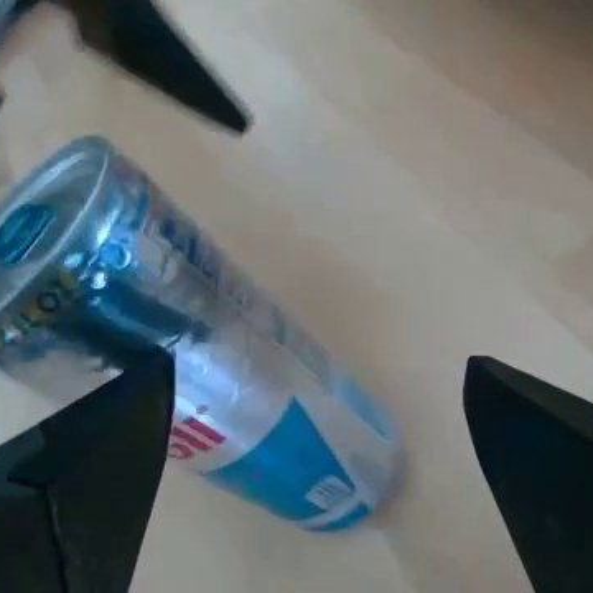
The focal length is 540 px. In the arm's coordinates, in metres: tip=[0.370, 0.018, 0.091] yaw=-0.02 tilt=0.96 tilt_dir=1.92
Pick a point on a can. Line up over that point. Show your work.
Can: pixel (188, 379)
Where the gripper would land: (422, 469)
Offset right in the picture ≈ -0.030 m
Offset up in the picture ≈ 0.004 m
Picture right, in the arm's axes = (cos(yaw), sin(yaw)) = (cos(-0.02), sin(-0.02)) = (1.000, -0.020)
Picture up, in the arm's axes = (-sin(yaw), cos(yaw)) = (0.020, 1.000)
Move = offset right × picture right + offset up × picture up = -0.030 × (1.000, -0.020) + 0.004 × (0.020, 1.000) = (-0.030, 0.005) m
Target = tip + move = (0.370, 0.018) + (-0.030, 0.005) = (0.340, 0.023) m
Length of the move = √((-0.030)² + 0.005²) = 0.030 m
Already lined up (within 0.02 m)? 0.030 ≥ 0.02, so no
